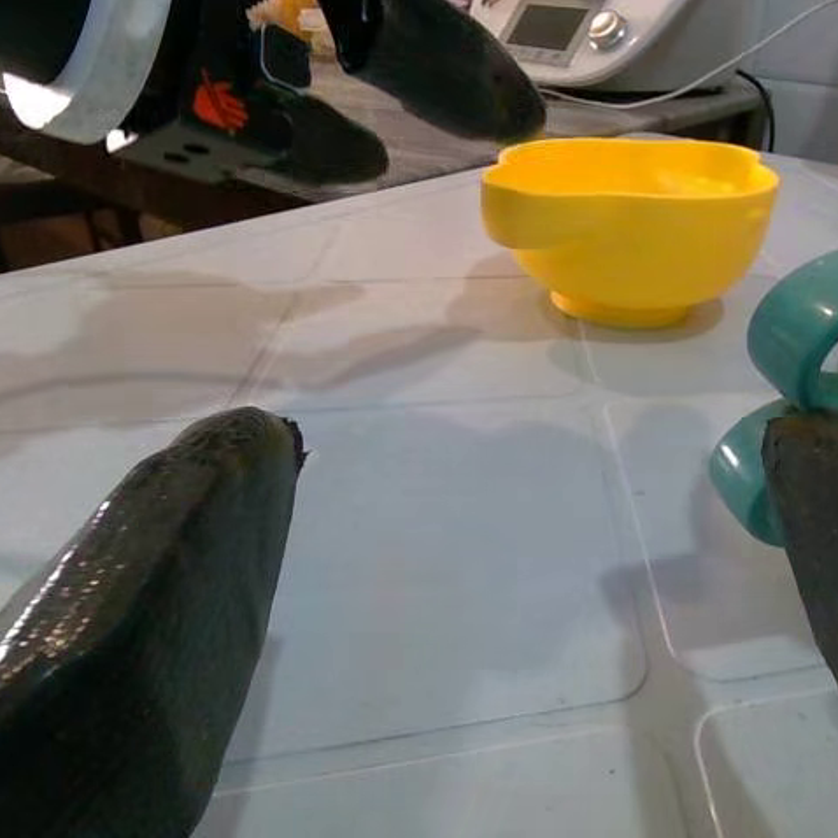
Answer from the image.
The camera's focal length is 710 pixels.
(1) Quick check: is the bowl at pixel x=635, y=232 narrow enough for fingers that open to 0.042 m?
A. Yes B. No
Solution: B
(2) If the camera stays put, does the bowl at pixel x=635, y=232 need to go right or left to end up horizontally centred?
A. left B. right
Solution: A
